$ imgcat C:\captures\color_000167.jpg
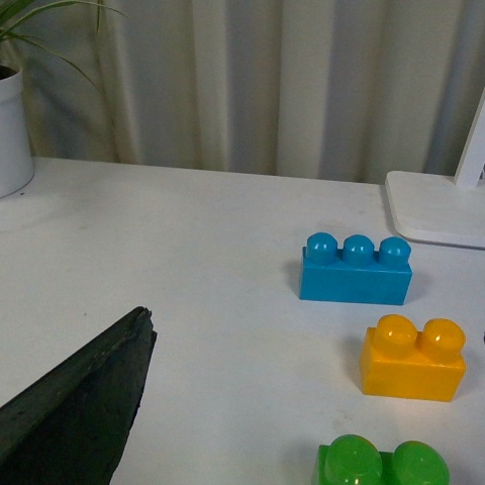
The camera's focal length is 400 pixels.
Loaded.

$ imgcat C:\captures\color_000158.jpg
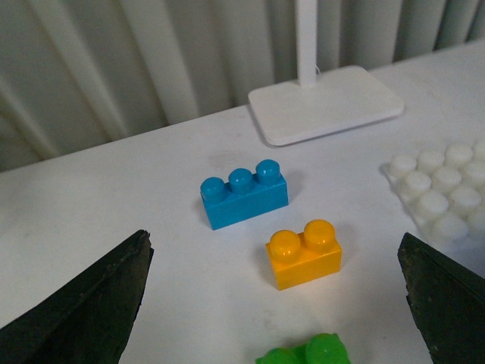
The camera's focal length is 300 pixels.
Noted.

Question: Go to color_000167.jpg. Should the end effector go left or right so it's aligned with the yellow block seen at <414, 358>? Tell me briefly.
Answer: Compared with the jaws, the yellow block seen at <414, 358> is off to the right.

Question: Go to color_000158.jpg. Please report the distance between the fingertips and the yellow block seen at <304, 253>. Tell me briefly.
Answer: From the fingertips, the distance to the yellow block seen at <304, 253> comes to 17.7 cm.

